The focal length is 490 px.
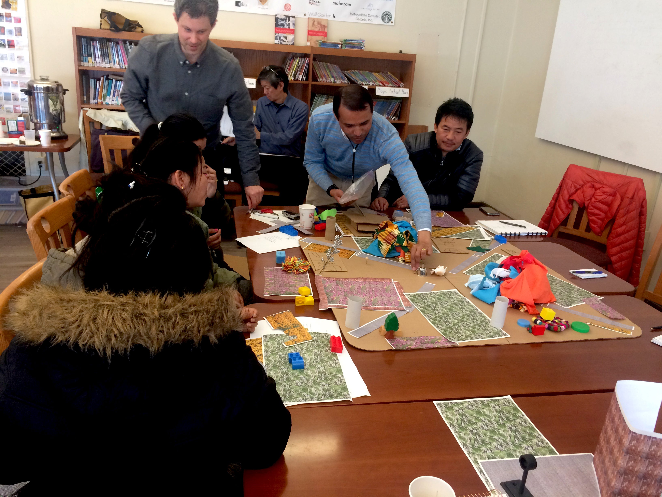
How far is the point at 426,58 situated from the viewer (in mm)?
4871

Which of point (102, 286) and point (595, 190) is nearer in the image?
point (102, 286)

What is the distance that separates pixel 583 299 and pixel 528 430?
83 centimetres

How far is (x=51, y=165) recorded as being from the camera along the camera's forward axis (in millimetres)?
3785

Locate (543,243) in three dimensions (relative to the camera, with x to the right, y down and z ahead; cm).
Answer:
(101, -2, 232)

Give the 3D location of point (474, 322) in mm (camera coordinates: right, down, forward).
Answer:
(449, 229, 1520)

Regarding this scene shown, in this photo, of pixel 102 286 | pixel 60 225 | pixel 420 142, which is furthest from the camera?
pixel 420 142

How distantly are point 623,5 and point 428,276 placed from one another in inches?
110

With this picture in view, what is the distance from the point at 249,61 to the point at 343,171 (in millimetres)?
2512

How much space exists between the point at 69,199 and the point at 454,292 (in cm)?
152

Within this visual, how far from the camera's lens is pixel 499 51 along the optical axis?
4.89 meters

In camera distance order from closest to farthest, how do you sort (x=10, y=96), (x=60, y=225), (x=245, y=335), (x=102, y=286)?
(x=102, y=286) < (x=245, y=335) < (x=60, y=225) < (x=10, y=96)

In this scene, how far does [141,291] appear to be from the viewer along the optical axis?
2.76 ft

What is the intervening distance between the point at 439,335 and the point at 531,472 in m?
0.52

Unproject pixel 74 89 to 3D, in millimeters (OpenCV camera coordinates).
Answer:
(-2303, -1429, 4371)

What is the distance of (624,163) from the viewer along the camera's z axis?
3.35 metres

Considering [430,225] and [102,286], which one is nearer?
[102,286]

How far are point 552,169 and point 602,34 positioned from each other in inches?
43.1

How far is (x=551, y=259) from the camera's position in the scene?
6.92 ft

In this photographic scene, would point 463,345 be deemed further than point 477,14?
No

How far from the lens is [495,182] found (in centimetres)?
514

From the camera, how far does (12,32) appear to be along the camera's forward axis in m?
4.12

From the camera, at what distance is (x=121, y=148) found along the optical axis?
9.79ft
